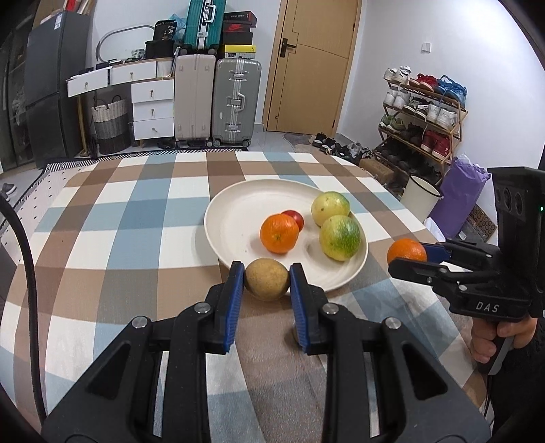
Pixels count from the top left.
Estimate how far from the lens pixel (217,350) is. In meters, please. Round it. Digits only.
0.06

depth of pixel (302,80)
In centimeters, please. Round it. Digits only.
253

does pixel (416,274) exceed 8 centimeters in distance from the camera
yes

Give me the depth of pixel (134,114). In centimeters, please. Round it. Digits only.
169

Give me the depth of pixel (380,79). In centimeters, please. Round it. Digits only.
204

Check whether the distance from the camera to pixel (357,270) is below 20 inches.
yes

